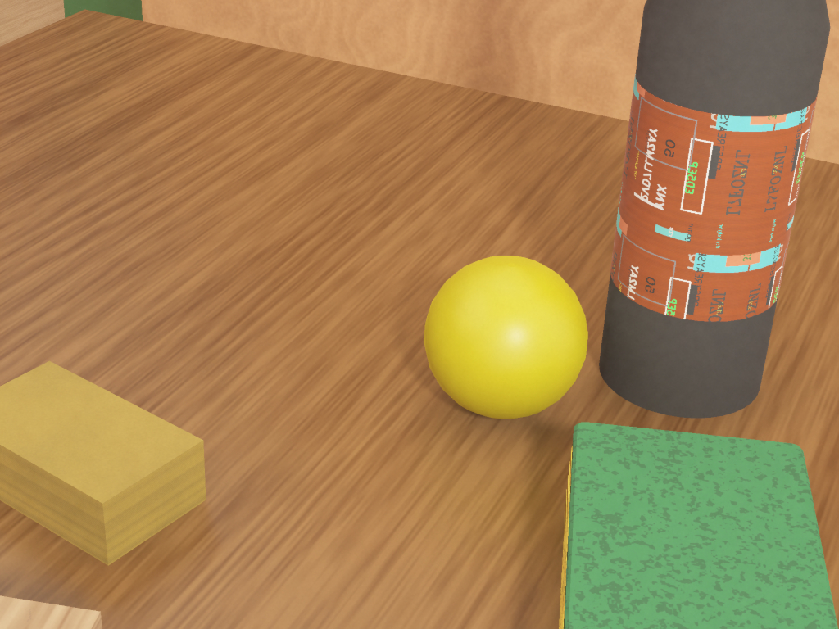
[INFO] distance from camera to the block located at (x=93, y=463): 42.3 centimeters.
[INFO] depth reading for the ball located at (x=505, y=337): 46.0 centimeters.
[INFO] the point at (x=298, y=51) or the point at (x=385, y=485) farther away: The point at (x=298, y=51).
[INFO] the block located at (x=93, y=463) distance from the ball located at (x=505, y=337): 13.7 centimeters.
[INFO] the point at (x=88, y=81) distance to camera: 75.8 centimeters.
